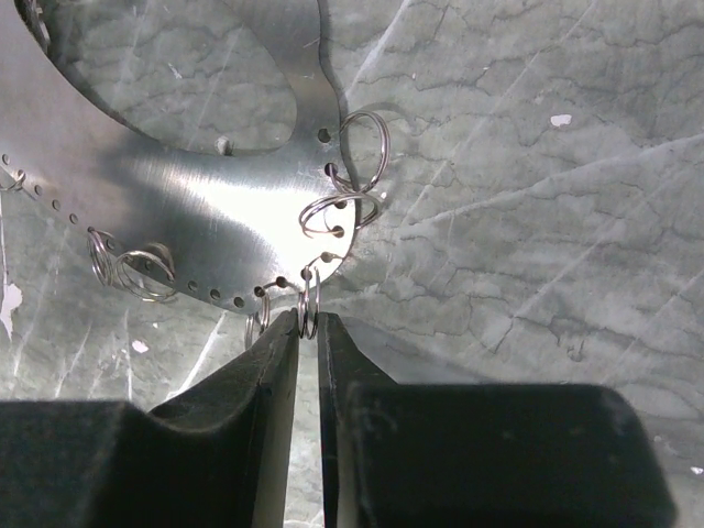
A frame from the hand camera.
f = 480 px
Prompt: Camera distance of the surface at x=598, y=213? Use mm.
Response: 119 millimetres

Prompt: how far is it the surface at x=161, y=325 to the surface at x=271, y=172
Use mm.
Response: 82 millimetres

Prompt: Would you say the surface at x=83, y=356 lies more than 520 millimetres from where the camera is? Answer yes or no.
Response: no

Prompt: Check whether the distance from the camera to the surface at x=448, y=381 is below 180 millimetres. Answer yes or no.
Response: yes

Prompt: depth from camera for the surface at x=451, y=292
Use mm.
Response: 138 millimetres

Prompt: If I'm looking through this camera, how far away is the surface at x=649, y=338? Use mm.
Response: 122 millimetres

